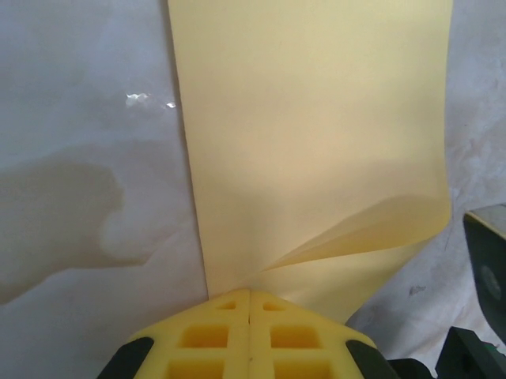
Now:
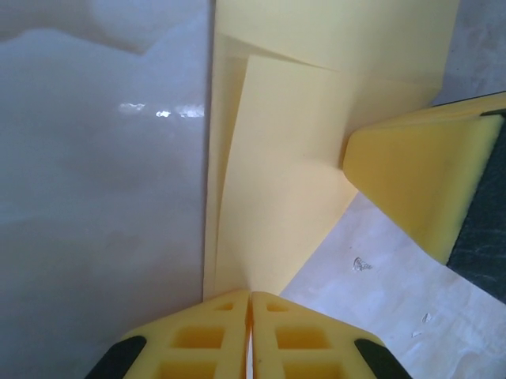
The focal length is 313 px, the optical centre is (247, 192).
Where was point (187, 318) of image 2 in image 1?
on the gripper
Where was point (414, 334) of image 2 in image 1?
out of view
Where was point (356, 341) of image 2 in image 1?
on the gripper
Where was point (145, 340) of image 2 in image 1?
on the gripper
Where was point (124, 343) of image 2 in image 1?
on the gripper
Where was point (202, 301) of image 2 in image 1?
on the gripper
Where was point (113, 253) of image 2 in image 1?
out of view
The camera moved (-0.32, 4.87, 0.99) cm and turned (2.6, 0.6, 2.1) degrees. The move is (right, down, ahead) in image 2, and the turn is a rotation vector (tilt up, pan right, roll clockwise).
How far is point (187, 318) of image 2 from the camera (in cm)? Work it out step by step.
Match in image 1: it moves with the camera, so can't triangulate
Estimated depth: about 7.2 cm
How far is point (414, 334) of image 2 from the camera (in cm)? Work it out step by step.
Match in image 1: out of view, so can't triangulate
Estimated depth: about 16.4 cm
